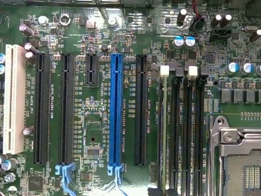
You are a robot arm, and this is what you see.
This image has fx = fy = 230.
Estimate the camera's range to the white slot clip at pixel [165, 70]. Give it in centimeters. Round it. Answer in a sentence.
I'd estimate 18 cm.
Could you tell me how far apart the point at [58, 137] and the point at [231, 18] really are? Give it in centimeters. Round it. Answer in a sentence.
The distance is about 17 cm.
Give me the depth of the point at [175, 39]. Give it in centimeters. Round it. Tell me briefly.
19 cm, roughly.
I'd like the distance from the camera to the CPU socket at pixel [254, 171]. Give it in centimeters. Round it. Tell me briefly.
Looks like 19 cm.
how far apart the ram at pixel [162, 136] and the white slot clip at pixel [165, 70]
Give it in centimeters. Round it. Answer in a sentence.
That's roughly 5 cm.
Depth estimate for the ram at pixel [162, 136], please. Give it in centimeters. Round it. Answer in a sentence.
The depth is 19 cm.
How far does the camera sit from the point at [190, 35]? Give it in centimeters. Round it. Answer in a sentence.
Its depth is about 20 cm.
